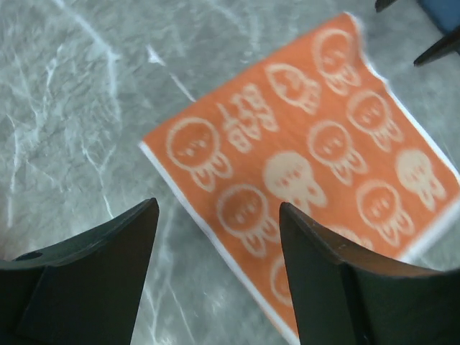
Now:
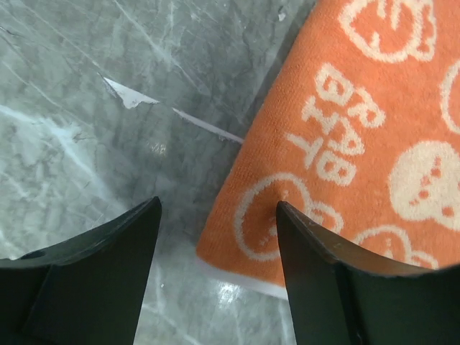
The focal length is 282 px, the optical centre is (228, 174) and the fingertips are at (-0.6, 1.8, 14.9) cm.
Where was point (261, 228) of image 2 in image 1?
[183, 144]
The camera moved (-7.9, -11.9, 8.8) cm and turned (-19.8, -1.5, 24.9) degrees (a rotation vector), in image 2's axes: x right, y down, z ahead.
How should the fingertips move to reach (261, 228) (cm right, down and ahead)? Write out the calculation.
In image 1: (183, 144)
Lens distortion: small
Without the rotation = (183, 144) rotated by (19.8, 1.5, -24.9) degrees = (155, 64)
Shift in y = 64 − 228 = -164 px
Pixels from centre = 64 − 174 = -110 px
Depth = (focal length × move down − pixels from centre × move ahead) ÷ shift = (282 × (-11.9) − (-110) × 8.8) ÷ (-164) = (-3355.8 − (-968)) ÷ (-164) = -2387.8 ÷ (-164) = 14.6 cm
Right of the camera = (x − centre x) × depth ÷ focal length = (261 − 228) × 14.6 ÷ 282 = 1.7 cm
Down from the camera = (y − centre y) × depth ÷ focal length = (228 − 174) × 14.6 ÷ 282 = 2.8 cm
Offset = (right, down, depth) − fingertips = (1.7, 2.8, 14.6) − (-0.6, 1.8, 14.9) = (2.3, 1.0, -0.3) cm
Between the fingers? maybe
